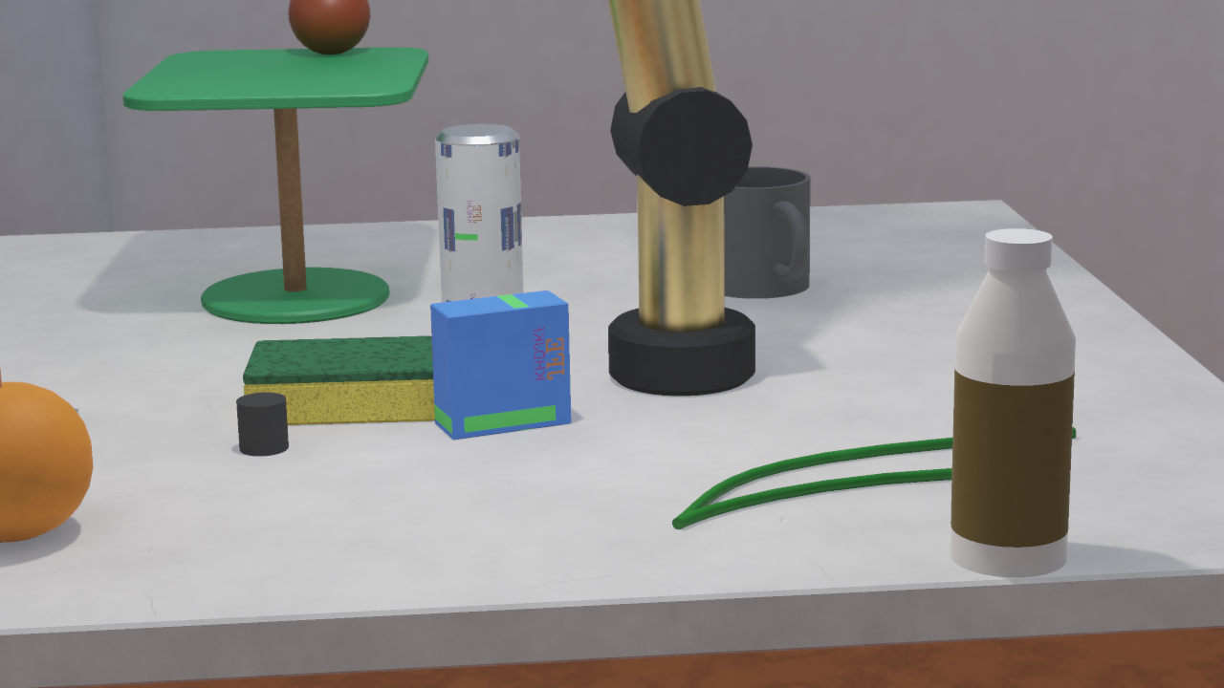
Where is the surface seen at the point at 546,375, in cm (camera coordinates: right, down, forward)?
(-3.7, 1.7, 126.6)

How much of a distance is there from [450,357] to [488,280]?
0.19 m

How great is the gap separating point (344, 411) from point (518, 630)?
293 millimetres

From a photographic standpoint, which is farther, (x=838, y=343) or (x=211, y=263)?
(x=211, y=263)

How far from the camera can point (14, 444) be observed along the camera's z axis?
1.07 metres

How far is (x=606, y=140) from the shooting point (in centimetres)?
429.4

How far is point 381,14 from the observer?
4549mm

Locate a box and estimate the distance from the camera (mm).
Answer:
(501, 364), 1254 mm

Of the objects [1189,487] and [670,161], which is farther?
[670,161]

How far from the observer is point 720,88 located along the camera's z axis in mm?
4115

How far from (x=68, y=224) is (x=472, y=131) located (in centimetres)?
380.4

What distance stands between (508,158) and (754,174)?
0.785 feet

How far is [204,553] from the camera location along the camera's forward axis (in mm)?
1093

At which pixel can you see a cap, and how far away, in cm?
(262,424), 122.8 cm

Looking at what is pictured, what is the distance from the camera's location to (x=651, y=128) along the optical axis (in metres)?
1.28

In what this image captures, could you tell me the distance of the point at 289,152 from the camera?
4.994 ft

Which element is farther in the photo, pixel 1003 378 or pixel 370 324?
pixel 370 324

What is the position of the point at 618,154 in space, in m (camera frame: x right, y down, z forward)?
(0.004, -0.114, 1.352)

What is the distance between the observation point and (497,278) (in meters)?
1.43
